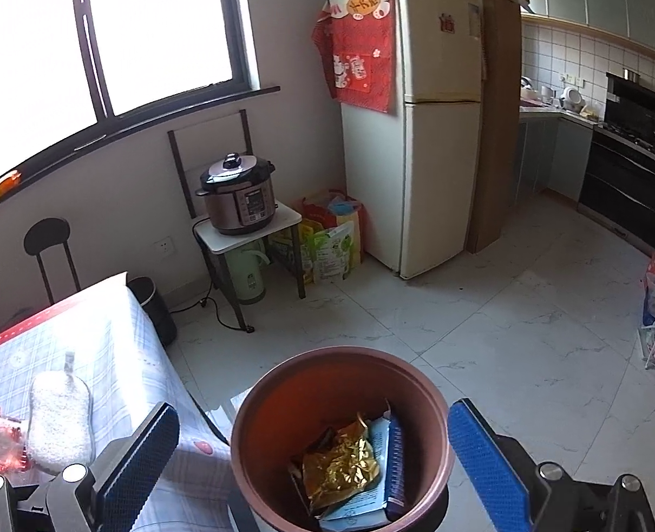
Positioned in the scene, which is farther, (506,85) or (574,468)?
(506,85)

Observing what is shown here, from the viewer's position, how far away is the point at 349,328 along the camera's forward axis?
56.00 inches

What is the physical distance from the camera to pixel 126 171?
1.192 metres

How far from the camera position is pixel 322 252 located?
156.7 centimetres

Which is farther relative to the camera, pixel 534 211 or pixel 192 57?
pixel 534 211

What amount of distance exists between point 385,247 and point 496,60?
1125mm

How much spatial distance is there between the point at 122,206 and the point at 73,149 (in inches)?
14.65

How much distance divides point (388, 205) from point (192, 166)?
0.906 metres

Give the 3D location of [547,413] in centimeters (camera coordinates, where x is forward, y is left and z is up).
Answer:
(98.1, -85.8, -52.8)

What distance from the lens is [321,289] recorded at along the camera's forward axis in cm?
163.7

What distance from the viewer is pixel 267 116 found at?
57.62 inches

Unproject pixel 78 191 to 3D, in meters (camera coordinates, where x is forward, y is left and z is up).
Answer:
(1.082, 1.023, 0.348)

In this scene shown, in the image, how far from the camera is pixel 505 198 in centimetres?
176.0

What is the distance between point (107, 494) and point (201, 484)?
0.995 feet

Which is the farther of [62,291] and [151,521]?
[62,291]

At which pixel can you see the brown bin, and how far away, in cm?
[286,426], 43.2 cm

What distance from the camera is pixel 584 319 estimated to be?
1.342 metres

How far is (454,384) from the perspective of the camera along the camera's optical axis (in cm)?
114.9
